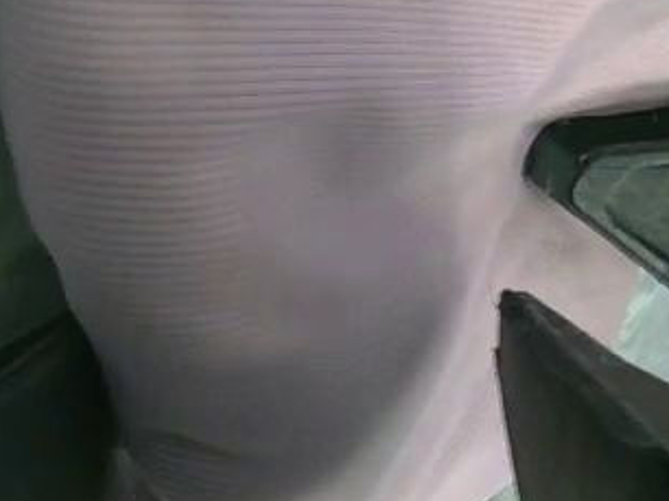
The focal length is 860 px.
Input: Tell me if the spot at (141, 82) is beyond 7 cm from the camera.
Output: Yes.
